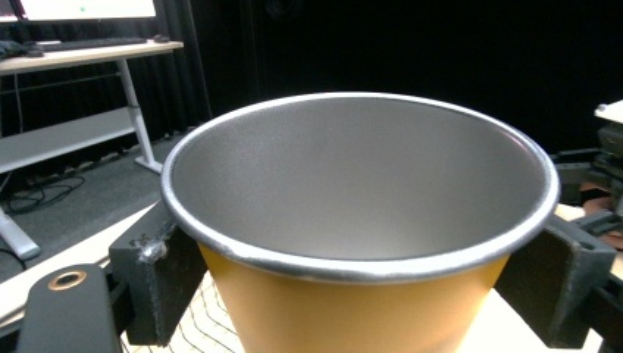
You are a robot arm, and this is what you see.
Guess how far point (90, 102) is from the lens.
181 centimetres.
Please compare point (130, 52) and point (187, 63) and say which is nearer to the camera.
Point (130, 52).
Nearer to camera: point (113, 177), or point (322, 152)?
Point (322, 152).
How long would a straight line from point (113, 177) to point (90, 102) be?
45 centimetres.
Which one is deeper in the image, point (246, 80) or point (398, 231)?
Point (246, 80).
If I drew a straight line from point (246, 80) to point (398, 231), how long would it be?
158 centimetres.
